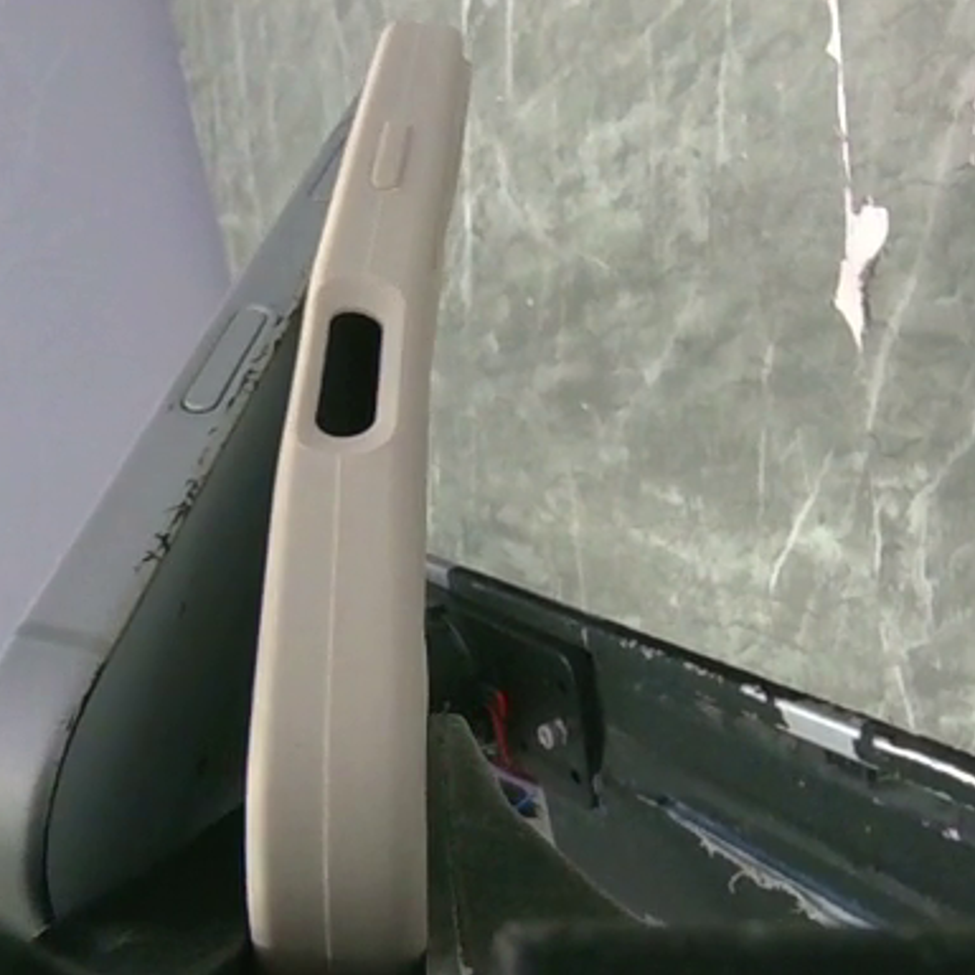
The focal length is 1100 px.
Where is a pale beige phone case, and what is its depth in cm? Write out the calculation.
Location: (346, 620)
Edges: (264, 605), (421, 612)
Span in pixels = √((421 − 264)² + (612 − 605)²) = 157 px
Actual span ≈ 1.2 cm
Depth = focal length × actual span ÷ span in pixels = 1100 × 1.2 ÷ 157 = 8.4 cm
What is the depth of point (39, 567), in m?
0.711
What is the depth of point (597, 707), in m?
0.430
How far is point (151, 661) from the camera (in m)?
0.098
